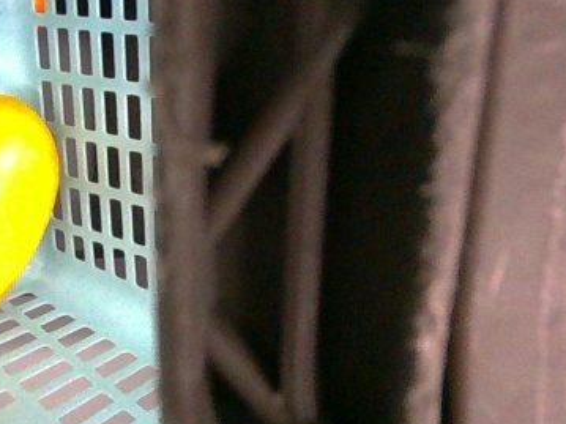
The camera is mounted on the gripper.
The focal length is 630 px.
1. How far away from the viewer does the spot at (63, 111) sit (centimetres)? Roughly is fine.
It's roughly 31 cm from the lens.
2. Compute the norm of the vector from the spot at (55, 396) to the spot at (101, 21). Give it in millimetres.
Estimated: 167 mm.
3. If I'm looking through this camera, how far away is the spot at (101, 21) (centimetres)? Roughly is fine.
Close to 28 cm.
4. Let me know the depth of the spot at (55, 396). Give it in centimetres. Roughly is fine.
Approximately 28 cm.
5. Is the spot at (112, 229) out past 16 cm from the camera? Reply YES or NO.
YES.
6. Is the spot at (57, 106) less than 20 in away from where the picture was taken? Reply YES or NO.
YES.
